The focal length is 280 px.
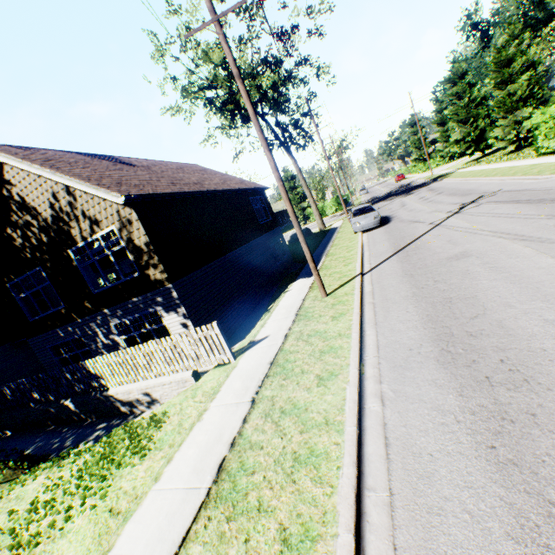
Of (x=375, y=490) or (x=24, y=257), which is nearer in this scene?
(x=375, y=490)

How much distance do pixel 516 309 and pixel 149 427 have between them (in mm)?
8007

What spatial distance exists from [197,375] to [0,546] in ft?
15.4

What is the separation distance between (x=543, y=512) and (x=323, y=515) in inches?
78.9

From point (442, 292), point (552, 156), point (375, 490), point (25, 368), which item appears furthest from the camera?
point (25, 368)

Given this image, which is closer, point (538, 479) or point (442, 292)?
point (538, 479)

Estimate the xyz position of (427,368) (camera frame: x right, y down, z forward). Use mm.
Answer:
(2508, 1525, 4625)

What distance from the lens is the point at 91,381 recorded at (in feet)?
32.8

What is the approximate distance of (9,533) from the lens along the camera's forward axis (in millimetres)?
4855

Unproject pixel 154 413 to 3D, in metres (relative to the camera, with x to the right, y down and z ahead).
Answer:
(-3.09, 3.42, 6.99)

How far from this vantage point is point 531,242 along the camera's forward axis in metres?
7.47

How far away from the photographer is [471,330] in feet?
16.7

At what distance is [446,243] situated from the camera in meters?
10.2

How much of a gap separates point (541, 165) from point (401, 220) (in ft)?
26.4

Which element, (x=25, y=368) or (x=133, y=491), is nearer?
(x=133, y=491)

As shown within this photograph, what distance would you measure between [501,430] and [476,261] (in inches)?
228

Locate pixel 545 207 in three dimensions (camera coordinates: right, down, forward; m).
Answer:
(9.15, -2.38, 9.46)

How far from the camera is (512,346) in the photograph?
4340 millimetres

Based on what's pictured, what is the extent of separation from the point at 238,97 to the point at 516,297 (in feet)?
94.2

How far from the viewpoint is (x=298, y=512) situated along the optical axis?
10.4ft

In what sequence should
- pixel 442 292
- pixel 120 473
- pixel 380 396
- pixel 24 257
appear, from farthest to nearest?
pixel 24 257, pixel 442 292, pixel 120 473, pixel 380 396

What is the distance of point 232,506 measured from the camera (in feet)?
11.7

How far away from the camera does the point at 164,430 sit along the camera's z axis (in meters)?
6.05
